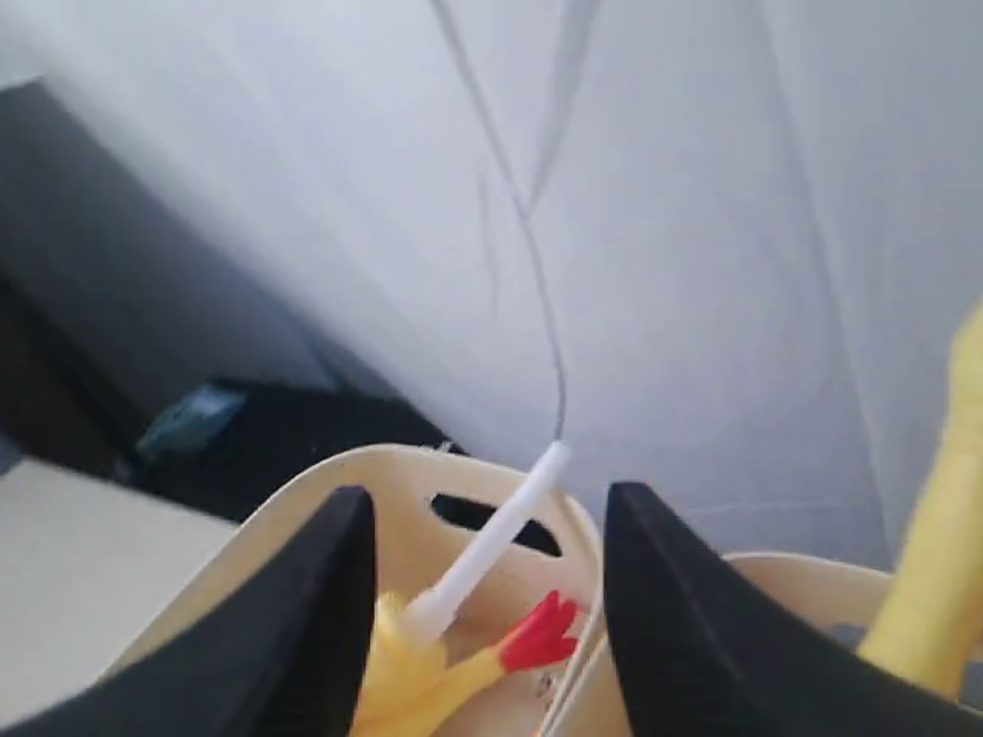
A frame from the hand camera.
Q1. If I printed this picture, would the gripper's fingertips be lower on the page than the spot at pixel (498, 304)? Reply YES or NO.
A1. YES.

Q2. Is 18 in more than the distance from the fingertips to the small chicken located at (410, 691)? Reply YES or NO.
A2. YES.

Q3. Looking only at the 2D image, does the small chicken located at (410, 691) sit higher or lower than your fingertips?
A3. Lower.

